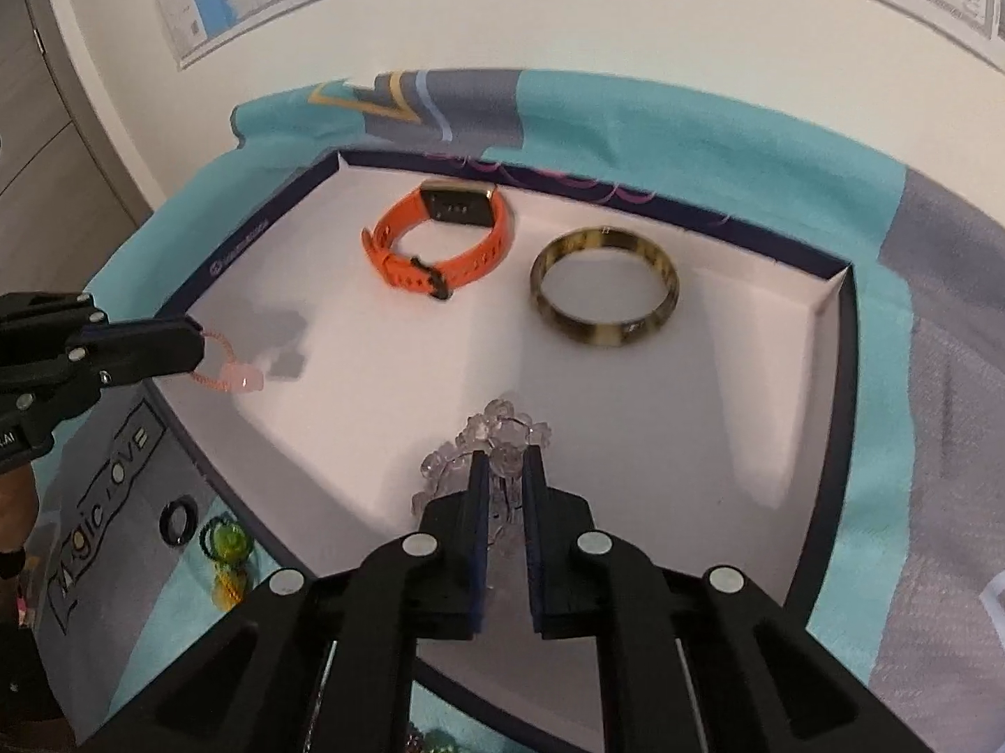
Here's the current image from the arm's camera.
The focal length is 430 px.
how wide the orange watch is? 6.7cm
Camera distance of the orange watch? 20.7cm
